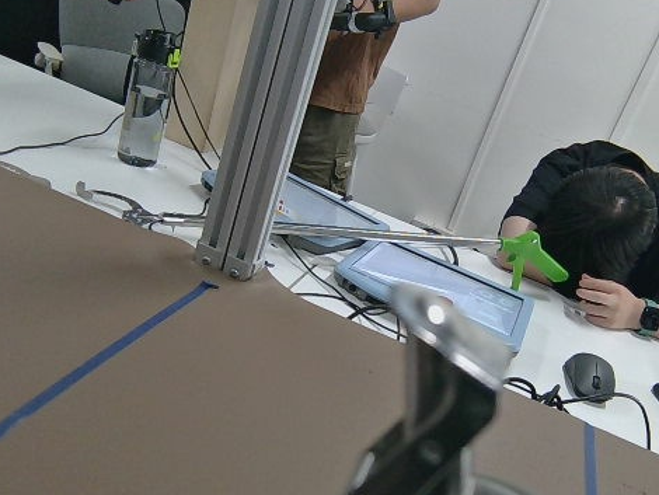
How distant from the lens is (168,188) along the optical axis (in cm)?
113.9

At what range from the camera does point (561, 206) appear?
122.4 centimetres

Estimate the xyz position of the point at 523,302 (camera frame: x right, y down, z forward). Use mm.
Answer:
(323, 91, 1059)

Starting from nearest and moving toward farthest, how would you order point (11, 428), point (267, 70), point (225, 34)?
point (11, 428) < point (267, 70) < point (225, 34)

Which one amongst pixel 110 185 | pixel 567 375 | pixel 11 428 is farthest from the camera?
pixel 110 185

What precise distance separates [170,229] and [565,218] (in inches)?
28.52

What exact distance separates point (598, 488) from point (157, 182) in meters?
0.87

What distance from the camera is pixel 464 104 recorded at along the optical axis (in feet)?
8.12

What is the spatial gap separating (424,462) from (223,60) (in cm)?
122.2

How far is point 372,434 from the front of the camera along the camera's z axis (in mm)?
519

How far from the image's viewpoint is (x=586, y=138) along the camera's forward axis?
7.777ft

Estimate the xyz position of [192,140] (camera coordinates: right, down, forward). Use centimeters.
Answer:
(-28.0, -21.9, 136.3)

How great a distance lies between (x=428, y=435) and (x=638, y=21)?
2.43m

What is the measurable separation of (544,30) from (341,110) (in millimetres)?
1061

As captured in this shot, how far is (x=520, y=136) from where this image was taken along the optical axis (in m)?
2.44

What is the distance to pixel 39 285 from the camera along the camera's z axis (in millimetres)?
576

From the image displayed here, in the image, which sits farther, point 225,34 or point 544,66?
point 544,66

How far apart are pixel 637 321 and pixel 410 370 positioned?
3.651 ft

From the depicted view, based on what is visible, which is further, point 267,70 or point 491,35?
point 491,35

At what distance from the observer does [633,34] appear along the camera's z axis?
87.63 inches

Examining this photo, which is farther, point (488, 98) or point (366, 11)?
point (488, 98)

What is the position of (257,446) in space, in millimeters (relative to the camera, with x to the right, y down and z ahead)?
(-52, 144, 468)

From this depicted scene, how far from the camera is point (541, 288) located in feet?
4.06
